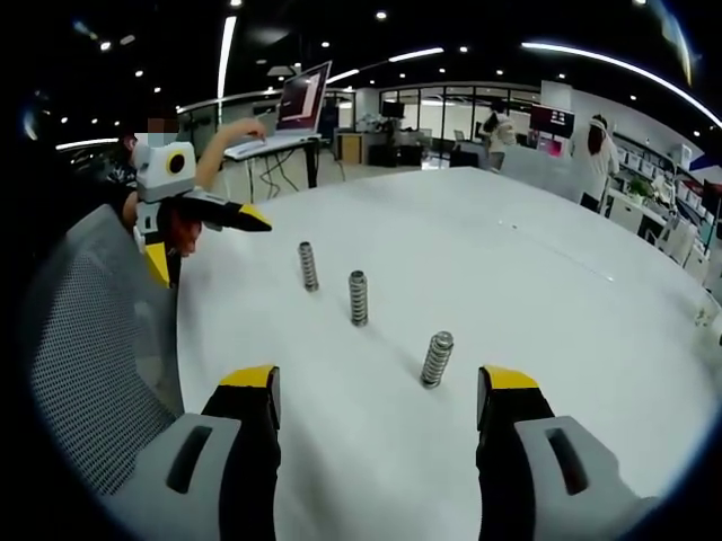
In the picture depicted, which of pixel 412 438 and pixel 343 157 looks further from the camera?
pixel 343 157

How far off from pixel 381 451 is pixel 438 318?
0.470ft

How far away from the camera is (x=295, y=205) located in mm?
549

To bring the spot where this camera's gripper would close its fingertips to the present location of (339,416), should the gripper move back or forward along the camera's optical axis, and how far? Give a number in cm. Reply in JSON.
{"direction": "forward", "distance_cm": 2.4}

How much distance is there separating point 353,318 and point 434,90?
19.940 feet

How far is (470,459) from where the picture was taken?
0.112m

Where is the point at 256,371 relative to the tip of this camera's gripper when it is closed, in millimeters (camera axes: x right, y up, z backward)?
(-55, 15, 34)

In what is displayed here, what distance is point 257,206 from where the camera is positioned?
55.9 cm

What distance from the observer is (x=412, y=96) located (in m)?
4.636

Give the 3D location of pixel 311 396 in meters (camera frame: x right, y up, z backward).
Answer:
(-0.045, -0.100, -0.163)

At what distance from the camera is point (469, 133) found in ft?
14.012

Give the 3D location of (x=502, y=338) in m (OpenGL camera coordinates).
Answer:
(0.132, -0.071, -0.203)

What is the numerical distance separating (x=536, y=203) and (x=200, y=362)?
34.80 inches

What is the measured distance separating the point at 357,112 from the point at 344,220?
5.891 meters

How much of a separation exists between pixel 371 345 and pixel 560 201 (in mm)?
957

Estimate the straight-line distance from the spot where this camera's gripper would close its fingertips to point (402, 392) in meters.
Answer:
0.057

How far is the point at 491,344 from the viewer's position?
0.649ft

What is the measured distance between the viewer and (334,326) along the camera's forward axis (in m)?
0.227

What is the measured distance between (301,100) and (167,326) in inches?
29.97

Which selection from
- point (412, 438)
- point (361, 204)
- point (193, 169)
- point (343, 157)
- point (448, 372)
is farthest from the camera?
point (343, 157)

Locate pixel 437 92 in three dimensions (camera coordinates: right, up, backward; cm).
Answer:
(158.7, 408.1, -433.7)

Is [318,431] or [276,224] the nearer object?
[318,431]

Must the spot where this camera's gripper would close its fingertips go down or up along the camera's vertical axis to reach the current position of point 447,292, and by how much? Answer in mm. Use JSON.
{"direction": "up", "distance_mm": 32}

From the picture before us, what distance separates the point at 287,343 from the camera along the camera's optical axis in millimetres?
208

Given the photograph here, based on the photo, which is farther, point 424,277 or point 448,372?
point 424,277

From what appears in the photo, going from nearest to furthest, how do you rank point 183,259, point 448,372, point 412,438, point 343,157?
point 412,438 < point 448,372 < point 183,259 < point 343,157

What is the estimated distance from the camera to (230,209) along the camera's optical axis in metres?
0.212
